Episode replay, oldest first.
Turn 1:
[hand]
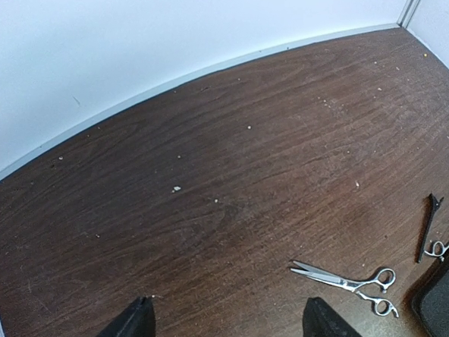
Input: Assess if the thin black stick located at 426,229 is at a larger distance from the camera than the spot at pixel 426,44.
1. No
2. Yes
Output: 1.
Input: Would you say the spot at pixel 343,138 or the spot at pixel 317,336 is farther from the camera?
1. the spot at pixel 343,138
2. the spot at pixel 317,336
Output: 1.
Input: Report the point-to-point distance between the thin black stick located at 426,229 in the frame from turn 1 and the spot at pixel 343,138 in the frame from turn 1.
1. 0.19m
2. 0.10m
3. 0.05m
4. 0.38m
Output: 1.
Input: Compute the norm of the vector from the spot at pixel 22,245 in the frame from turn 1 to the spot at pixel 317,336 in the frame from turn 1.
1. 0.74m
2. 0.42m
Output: 2.
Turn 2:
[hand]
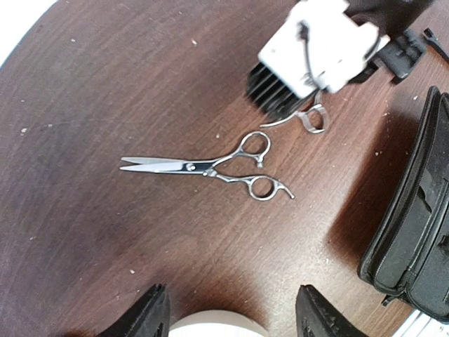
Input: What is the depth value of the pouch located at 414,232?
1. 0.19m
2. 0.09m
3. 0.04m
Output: 1.
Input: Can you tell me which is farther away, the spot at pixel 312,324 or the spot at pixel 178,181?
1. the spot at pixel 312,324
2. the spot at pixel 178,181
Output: 2.
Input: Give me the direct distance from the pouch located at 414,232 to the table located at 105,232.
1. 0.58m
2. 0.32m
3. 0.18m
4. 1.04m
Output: 2.
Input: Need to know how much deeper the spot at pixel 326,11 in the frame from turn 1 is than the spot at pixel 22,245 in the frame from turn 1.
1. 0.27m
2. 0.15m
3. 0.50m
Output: 2.
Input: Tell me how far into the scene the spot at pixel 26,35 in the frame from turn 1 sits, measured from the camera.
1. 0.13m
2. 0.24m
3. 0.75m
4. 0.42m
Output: 2.
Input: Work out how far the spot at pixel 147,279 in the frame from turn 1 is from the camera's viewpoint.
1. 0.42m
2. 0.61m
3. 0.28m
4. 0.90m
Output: 3.
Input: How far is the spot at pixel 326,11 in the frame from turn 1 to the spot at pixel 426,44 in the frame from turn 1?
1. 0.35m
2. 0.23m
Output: 1.
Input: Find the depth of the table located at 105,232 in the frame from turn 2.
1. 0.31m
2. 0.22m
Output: 2.
